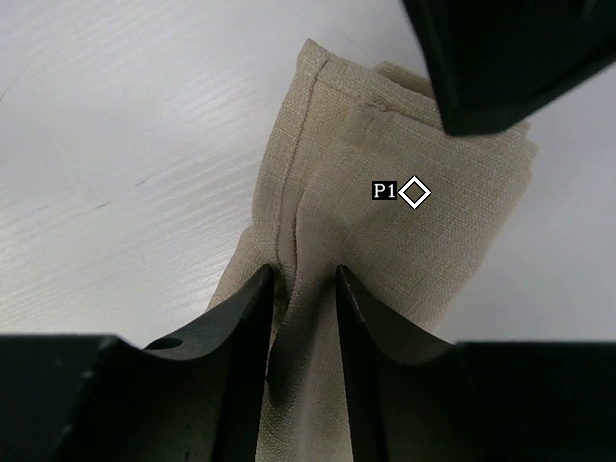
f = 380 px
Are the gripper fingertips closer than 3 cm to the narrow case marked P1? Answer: Nope
